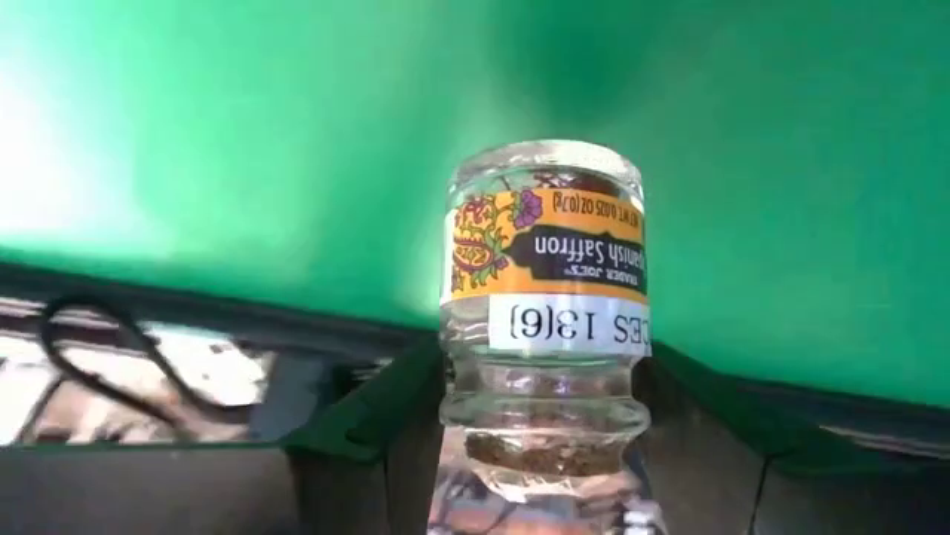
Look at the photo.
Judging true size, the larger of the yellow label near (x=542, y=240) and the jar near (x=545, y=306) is the jar.
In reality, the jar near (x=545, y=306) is 39 mm wide.
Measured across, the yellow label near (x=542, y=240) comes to 19 mm.
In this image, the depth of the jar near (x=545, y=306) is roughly 83 mm.
